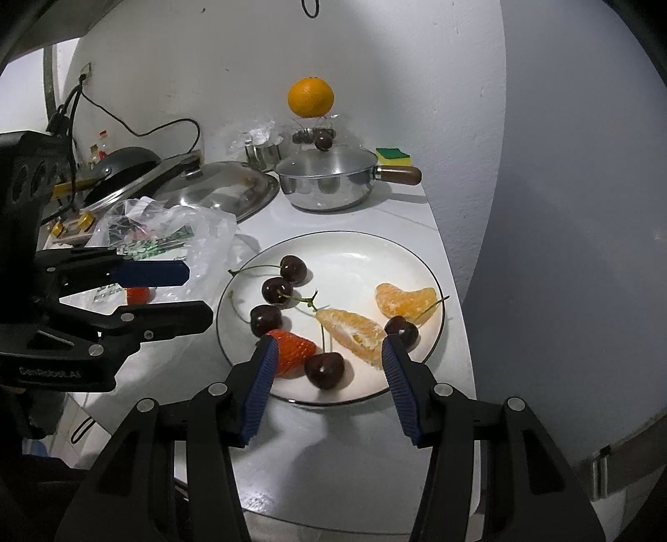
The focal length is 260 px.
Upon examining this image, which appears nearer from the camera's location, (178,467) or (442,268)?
(178,467)

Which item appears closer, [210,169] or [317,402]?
[317,402]

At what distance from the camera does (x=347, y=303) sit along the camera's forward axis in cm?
23.1

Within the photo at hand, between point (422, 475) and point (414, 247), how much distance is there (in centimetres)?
24.6

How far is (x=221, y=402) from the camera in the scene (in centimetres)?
7.1

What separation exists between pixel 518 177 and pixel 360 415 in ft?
1.369

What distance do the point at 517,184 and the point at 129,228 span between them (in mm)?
659

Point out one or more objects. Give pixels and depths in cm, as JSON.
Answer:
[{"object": "strawberry", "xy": [294, 348], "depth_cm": 16.9}, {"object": "plate", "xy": [354, 250], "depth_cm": 26.8}, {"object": "cherry", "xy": [324, 369], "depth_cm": 15.7}]

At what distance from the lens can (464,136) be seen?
20.80 inches

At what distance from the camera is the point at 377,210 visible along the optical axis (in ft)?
1.243

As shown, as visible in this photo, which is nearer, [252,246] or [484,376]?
[252,246]

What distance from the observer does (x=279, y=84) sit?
52.3cm

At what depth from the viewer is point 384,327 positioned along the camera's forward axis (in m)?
0.205

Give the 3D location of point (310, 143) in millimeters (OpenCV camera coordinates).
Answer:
(-41, -270, 492)

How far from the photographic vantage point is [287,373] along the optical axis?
167 millimetres

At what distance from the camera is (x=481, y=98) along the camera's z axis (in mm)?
448

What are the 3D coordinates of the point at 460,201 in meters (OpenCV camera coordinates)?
(0.370, -0.202, 0.646)

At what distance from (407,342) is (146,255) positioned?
407mm
